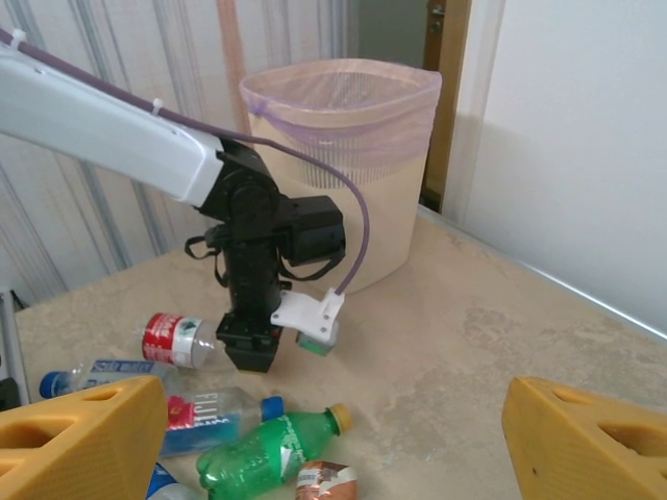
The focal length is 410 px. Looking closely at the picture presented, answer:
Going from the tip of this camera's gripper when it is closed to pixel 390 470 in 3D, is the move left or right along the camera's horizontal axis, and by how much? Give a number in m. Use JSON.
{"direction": "right", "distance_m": 0.062}

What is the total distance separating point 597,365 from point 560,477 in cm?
56.5

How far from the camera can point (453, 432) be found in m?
0.46

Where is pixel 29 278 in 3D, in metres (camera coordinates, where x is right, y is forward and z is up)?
(-0.525, 0.709, -0.054)

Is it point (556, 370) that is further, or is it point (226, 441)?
point (556, 370)

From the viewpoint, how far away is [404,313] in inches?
24.45

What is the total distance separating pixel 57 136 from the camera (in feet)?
0.96

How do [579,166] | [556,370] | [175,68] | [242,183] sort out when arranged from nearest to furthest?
[242,183] < [556,370] < [579,166] < [175,68]

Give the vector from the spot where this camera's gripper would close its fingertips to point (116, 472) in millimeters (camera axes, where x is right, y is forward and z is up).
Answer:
(-40, -19, -8)

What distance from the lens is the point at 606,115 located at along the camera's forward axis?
0.59 m

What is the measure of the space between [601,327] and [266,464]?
1.638 feet

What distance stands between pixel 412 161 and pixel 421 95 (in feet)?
0.32

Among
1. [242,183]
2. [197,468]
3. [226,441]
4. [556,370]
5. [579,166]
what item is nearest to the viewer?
[242,183]

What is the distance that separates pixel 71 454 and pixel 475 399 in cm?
51.0

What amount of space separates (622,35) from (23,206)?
0.92 meters

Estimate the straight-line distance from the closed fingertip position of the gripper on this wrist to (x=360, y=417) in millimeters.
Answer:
427

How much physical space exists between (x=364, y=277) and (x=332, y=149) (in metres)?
0.23

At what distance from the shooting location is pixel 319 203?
441 mm

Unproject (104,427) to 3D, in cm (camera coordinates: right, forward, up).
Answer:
(-4.0, 7.2, -3.2)

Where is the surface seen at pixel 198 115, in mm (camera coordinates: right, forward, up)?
(-247, 761, 247)

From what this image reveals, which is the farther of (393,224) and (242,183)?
(393,224)

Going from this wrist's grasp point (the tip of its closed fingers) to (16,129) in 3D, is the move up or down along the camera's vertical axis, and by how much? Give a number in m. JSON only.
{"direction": "up", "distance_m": 0.116}

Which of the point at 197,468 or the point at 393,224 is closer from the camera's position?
the point at 197,468

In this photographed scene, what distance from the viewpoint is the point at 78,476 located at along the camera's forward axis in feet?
0.21

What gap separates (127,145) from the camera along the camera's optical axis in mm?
311

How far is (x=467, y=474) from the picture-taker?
427 millimetres

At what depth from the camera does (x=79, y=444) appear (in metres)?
0.07
